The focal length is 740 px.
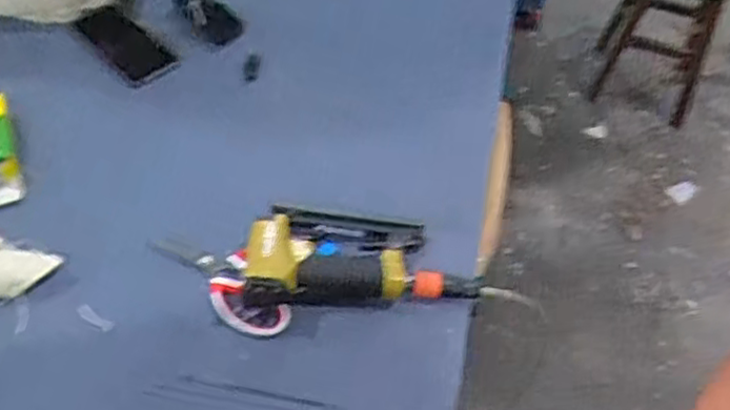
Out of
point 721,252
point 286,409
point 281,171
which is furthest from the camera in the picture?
point 721,252

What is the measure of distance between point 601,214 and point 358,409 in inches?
46.46

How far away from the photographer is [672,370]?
5.004 ft

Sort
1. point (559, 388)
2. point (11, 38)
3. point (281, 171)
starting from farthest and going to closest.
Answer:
point (559, 388) → point (281, 171) → point (11, 38)

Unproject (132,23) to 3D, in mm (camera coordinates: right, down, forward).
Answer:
(-348, -271, 1106)

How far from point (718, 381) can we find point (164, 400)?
0.504 m

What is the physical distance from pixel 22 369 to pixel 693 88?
5.370 ft

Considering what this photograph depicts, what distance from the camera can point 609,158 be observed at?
6.018 ft

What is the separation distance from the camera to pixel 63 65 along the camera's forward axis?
3.250ft

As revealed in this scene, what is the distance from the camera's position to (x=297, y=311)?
779 mm

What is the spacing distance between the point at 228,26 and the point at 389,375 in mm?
627

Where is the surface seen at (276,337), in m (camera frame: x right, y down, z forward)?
(-0.093, 0.139, 0.773)

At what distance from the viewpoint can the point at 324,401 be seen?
0.736 metres

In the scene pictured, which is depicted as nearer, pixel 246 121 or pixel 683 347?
pixel 246 121

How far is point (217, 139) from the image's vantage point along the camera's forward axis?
1079mm

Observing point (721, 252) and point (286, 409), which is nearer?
point (286, 409)

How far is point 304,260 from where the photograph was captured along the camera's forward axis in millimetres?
792

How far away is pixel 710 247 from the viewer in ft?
5.566

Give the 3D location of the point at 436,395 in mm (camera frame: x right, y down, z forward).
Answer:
(73, 195, 756)

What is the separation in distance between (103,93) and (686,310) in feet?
4.236

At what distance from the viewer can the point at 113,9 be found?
3.541 feet

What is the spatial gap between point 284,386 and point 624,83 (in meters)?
1.377
